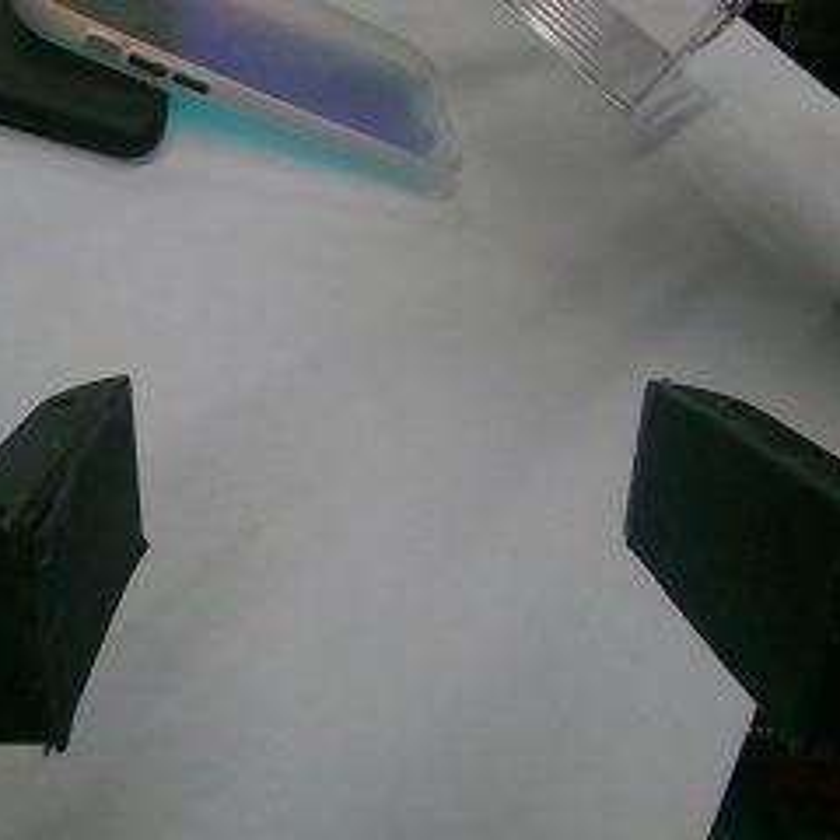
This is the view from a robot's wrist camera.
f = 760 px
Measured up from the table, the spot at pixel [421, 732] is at 0.000 m.
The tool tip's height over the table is 0.065 m.
